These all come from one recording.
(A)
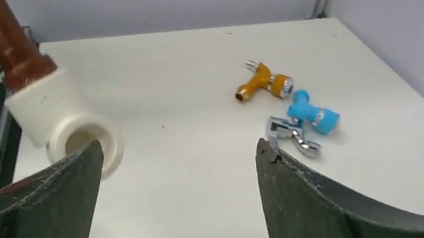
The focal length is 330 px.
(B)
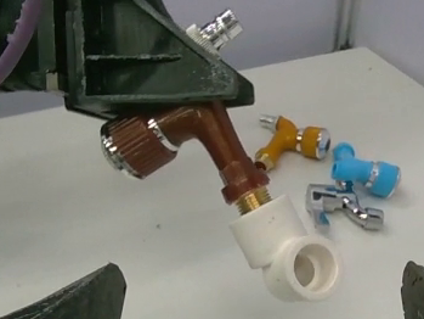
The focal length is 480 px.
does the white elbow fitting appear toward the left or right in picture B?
right
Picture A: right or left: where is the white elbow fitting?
left
